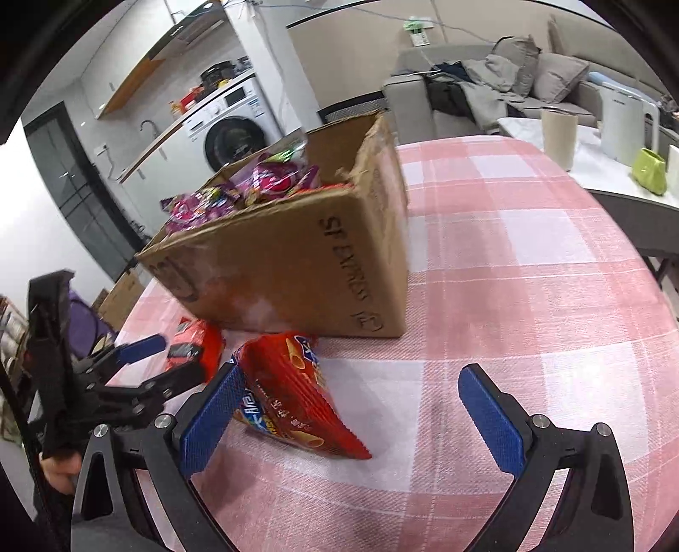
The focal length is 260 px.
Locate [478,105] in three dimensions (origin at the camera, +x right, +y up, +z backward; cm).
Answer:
(66.0, 97.6, -96.6)

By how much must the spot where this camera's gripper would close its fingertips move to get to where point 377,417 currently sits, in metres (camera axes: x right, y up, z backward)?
(0.015, -0.037, -0.015)

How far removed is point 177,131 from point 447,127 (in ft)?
6.957

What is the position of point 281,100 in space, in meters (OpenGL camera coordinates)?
(-0.502, 1.399, -1.447)

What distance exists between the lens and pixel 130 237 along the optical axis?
2.152m

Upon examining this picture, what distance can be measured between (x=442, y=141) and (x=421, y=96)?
3.984 feet

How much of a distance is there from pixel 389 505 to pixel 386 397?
68mm

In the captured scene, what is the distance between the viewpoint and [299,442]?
0.122m

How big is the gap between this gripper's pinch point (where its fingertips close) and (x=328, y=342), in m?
0.065

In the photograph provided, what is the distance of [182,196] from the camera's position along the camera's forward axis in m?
0.202

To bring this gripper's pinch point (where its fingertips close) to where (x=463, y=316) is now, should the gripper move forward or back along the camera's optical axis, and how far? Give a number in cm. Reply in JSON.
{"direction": "forward", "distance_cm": 4.2}

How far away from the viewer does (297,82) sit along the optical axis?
1.603 m

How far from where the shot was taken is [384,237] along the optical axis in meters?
0.128

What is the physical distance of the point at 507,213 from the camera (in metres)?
0.226

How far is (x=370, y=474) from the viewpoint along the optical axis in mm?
121

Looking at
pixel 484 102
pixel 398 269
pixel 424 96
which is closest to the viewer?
pixel 398 269

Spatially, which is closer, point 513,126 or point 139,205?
point 513,126

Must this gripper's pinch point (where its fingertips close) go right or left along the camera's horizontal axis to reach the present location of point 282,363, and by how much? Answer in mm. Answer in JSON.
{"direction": "left", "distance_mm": 32}

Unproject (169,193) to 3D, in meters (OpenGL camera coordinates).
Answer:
(-1.854, 1.031, -2.052)

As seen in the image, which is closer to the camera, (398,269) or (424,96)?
(398,269)

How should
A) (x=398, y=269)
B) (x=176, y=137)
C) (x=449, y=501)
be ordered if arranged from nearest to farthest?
(x=449, y=501), (x=398, y=269), (x=176, y=137)

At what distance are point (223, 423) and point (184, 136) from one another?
245.6 centimetres

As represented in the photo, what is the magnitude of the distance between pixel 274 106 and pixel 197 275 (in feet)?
6.374

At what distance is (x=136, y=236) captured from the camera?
2.224m

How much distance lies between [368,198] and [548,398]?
15.1 centimetres

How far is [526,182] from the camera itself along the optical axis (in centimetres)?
25.4

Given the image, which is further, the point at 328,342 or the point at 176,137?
the point at 176,137
